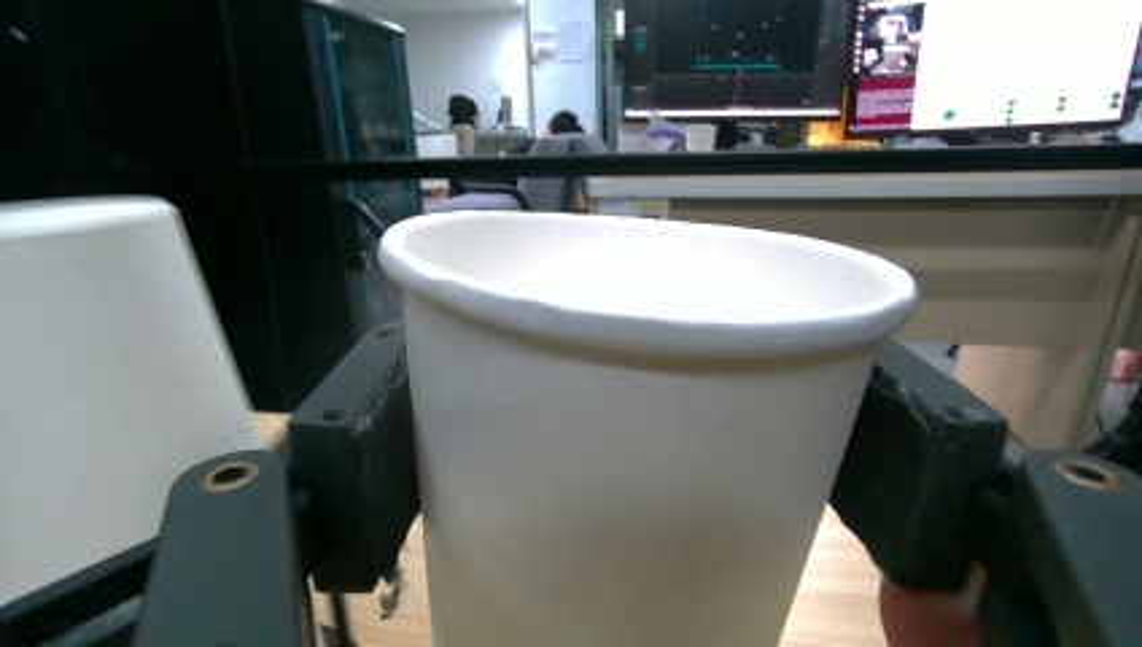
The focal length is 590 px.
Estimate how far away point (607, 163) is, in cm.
101.5
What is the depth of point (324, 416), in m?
0.07
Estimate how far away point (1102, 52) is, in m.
1.36
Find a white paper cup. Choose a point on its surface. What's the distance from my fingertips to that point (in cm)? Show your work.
Where the fingertips would meet: at (615, 367), depth: about 11.2 cm
White paper cup: at (639, 351), depth: about 5.3 cm
Ahead = object depth - fingertip depth = 5.3 - 11.2 = -5.9 cm
Right of the fingertips: about -0.3 cm
Down from the fingertips: about -0.6 cm
Straight-line distance = sqrt(ahead^2 + right^2 + down^2) = sqrt((-5.9)^2 + (-0.3)^2 + (-0.6)^2) = 5.9 cm
